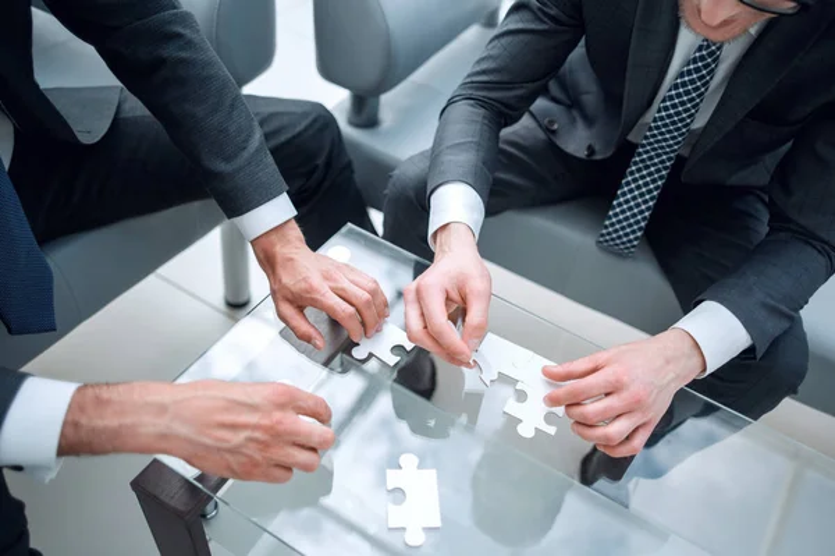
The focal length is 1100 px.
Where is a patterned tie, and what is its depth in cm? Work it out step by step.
Position in the image: (658, 153)
Opposite edges: (611, 251), (711, 42)
Span in the image = sqrt((711 - 611)**2 + (251 - 42)**2) = 232 px
Real span ~ 34.9 cm
Depth = focal length * real span / span in the image = 1100 * 34.9 / 232 = 165.5 cm
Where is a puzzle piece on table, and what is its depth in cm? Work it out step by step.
Position in the image: (415, 500)
Opposite edges: (409, 454), (418, 545)
Span in the image = sqrt((418 - 409)**2 + (545 - 454)**2) = 91 px
Real span ~ 11.5 cm
Depth = focal length * real span / span in the image = 1100 * 11.5 / 91 = 139.0 cm
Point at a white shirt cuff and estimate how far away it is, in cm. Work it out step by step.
Position in the image: (716, 333)
Opposite edges: (695, 308), (734, 357)
Span in the image = sqrt((734 - 695)**2 + (357 - 308)**2) = 63 px
Real span ~ 8.5 cm
Depth = focal length * real span / span in the image = 1100 * 8.5 / 63 = 148.4 cm
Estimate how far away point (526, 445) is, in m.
1.469
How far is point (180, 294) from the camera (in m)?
2.075
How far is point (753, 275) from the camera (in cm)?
153.4
